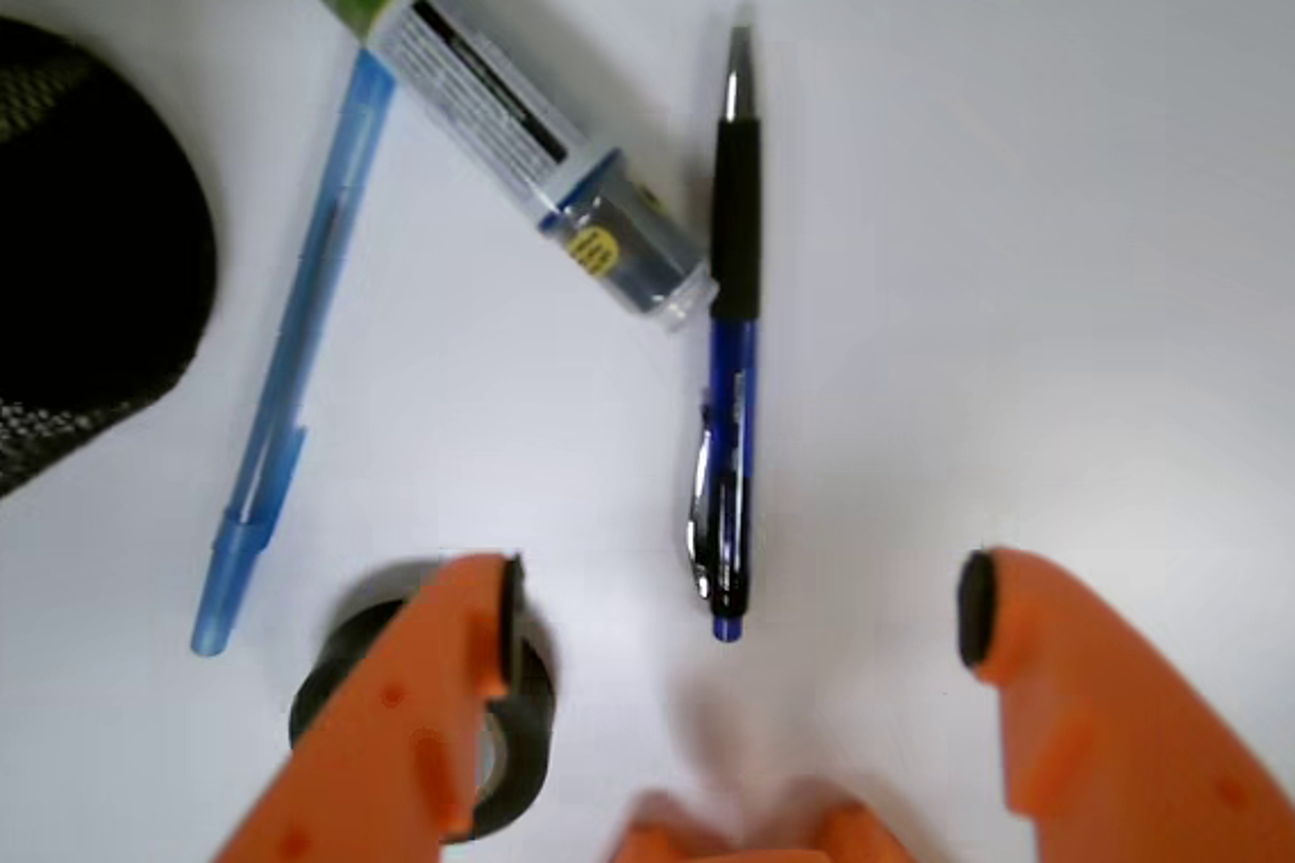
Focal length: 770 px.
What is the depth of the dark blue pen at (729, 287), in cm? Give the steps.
True span: about 13.4 cm
Opposite edges: (715, 636), (740, 21)
Apparent span = sqrt((740 - 715)^2 + (636 - 21)^2) = 616 px
Distance from the camera = focal length * true span / apparent span = 770 * 13.4 / 616 = 16.8 cm
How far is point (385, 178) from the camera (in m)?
0.159
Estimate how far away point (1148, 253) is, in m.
0.159
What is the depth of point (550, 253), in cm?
16.3
